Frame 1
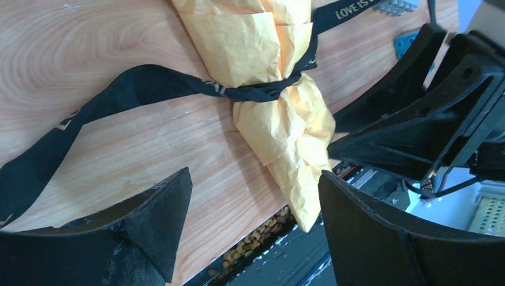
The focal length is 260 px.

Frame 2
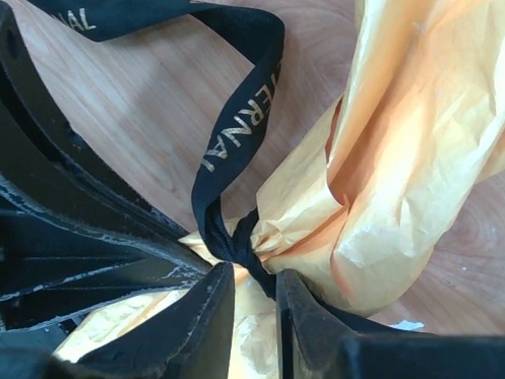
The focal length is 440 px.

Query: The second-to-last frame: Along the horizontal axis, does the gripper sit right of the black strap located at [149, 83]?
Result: yes
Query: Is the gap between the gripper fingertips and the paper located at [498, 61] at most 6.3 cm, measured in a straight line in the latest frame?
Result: no
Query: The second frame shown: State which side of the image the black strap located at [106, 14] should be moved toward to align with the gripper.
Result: right
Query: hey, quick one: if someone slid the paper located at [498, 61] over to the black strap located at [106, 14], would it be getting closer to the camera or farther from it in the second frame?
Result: farther
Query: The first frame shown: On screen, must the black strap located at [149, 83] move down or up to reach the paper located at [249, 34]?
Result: up
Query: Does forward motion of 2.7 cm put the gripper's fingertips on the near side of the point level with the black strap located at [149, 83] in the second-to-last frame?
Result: yes
